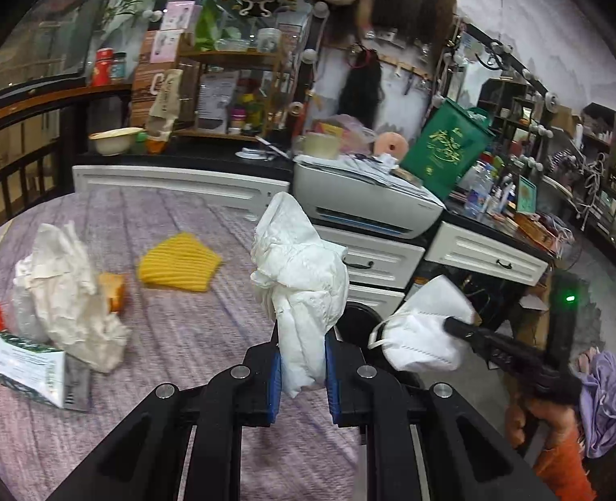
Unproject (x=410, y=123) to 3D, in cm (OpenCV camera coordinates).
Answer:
(43.1, -53.9, 88.4)

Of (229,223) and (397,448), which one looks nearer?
(397,448)

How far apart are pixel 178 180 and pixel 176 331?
518mm

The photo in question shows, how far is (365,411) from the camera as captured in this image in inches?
2.37

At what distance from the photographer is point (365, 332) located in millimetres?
540

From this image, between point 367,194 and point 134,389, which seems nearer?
point 134,389

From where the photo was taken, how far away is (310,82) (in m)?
0.734

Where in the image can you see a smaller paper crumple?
(69, 294)

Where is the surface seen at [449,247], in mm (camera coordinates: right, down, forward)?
(464, -16, 724)

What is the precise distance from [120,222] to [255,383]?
409 millimetres

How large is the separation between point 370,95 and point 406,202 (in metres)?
0.479

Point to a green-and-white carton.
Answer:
(24, 365)

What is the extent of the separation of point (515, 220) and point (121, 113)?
1867 millimetres

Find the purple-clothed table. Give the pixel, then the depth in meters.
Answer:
[173,338], 0.200 meters

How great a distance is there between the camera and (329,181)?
580mm

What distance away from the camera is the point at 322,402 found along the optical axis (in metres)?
0.182

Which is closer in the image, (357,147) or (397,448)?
(397,448)

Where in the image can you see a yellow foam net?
[177,268]

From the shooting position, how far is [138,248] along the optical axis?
292mm

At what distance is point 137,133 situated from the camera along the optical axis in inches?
22.86

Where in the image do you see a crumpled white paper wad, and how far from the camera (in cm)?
(303, 281), 10.4 cm

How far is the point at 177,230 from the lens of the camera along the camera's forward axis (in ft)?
1.147
